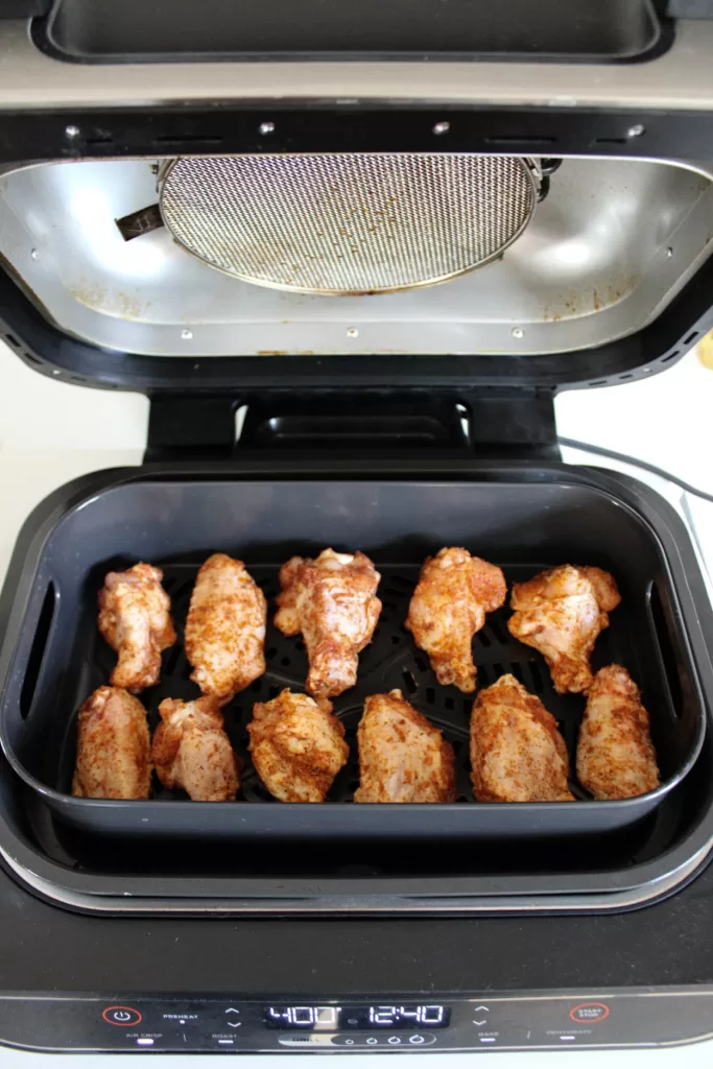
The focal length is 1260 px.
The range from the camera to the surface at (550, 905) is 0.58 metres.
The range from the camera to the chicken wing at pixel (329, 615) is 0.69 metres.
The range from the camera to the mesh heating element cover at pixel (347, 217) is 0.66 metres.
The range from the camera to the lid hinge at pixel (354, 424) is 0.76 metres.
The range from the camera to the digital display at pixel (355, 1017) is 0.57 metres.
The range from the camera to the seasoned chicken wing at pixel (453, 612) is 0.70 metres.
